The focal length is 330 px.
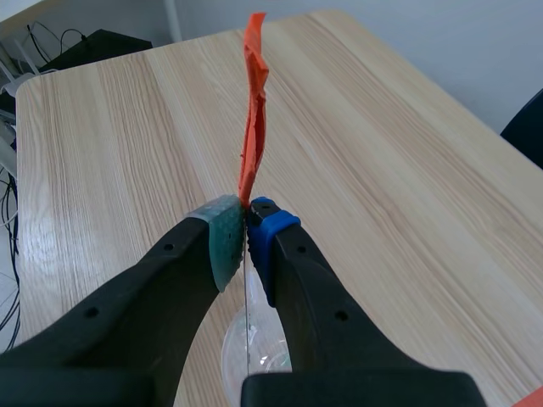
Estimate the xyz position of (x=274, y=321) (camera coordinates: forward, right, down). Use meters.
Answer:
(0.304, -0.002, 0.110)

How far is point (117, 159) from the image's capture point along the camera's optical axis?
431mm

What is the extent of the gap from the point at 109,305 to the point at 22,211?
413 mm

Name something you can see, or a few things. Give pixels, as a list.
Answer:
- tag [254,109]
- edge-on plate [245,314]
- beaker [254,359]

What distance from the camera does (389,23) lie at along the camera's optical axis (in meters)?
0.890

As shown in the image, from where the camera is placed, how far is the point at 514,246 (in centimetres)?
36.0

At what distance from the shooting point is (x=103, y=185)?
40.6 cm

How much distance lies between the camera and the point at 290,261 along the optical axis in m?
0.084

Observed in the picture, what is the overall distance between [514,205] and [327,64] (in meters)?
0.350

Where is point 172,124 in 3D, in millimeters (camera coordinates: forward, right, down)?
(471, -148, -110)

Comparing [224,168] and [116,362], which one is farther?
[224,168]

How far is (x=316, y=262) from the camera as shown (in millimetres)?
83

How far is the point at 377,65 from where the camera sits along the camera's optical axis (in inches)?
21.95

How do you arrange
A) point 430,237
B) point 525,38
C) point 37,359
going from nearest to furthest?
1. point 37,359
2. point 430,237
3. point 525,38

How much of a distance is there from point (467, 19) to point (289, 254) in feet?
3.182

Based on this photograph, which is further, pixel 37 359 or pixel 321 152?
pixel 321 152

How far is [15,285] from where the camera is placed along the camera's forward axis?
3.650 feet

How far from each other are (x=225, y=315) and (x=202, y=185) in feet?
0.539
